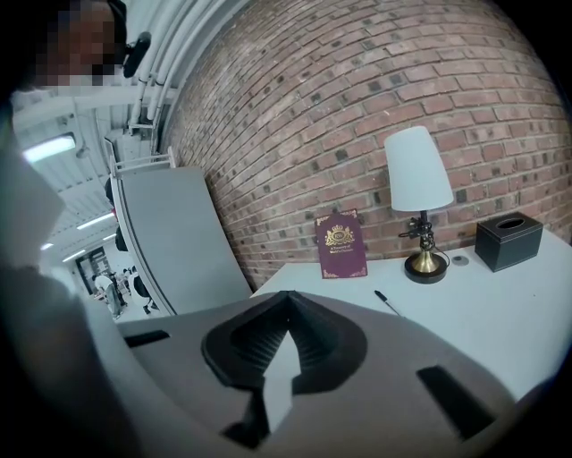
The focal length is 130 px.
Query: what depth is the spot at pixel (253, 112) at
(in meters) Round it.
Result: 0.52 meters
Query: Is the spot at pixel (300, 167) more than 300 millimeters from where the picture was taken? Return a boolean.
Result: True
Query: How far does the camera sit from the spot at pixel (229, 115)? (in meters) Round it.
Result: 0.60 meters
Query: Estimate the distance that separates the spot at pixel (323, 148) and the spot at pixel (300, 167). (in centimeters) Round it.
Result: 11 centimeters
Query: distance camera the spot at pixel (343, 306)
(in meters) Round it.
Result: 0.08 meters
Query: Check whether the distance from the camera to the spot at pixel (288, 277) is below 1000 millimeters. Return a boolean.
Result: True
